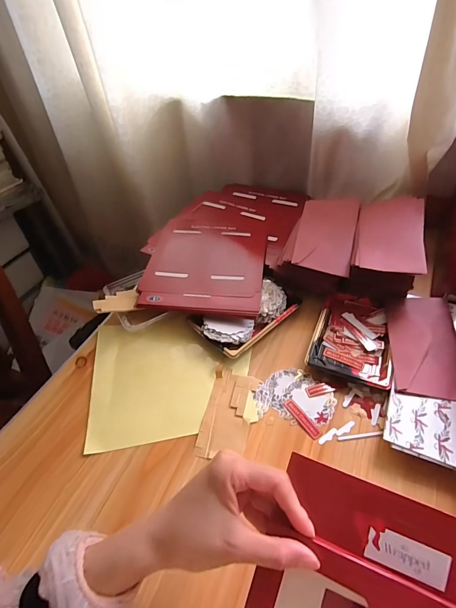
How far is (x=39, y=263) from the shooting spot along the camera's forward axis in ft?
3.898

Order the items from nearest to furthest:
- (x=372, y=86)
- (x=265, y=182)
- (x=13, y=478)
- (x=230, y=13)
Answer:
(x=13, y=478), (x=372, y=86), (x=230, y=13), (x=265, y=182)

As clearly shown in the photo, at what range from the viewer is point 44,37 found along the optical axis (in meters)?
0.758

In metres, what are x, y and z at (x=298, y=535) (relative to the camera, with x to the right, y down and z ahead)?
(0.052, 0.171, 0.250)

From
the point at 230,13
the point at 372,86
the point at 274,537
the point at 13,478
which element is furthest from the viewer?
the point at 230,13

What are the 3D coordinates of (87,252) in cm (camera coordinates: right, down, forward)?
(-52.8, -19.4, 128.0)

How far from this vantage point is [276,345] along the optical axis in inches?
20.80

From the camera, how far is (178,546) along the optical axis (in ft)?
0.839

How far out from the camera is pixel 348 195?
716 mm

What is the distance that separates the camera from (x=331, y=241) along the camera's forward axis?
1.872ft

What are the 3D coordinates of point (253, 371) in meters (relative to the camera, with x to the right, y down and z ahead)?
(0.038, 0.099, 0.495)

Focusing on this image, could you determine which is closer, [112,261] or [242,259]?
[242,259]

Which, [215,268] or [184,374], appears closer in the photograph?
[184,374]

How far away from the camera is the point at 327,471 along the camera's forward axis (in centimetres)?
27.1

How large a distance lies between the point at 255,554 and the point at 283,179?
76.4 cm

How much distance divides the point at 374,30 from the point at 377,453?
0.614 metres

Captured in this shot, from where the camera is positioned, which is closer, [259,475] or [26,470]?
[259,475]

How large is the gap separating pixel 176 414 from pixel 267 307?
214 millimetres

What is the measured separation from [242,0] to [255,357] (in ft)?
2.082

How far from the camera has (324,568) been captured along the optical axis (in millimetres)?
241

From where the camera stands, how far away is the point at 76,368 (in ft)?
1.701

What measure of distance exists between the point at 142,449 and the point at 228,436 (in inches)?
4.31

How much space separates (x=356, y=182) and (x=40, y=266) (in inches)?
41.28
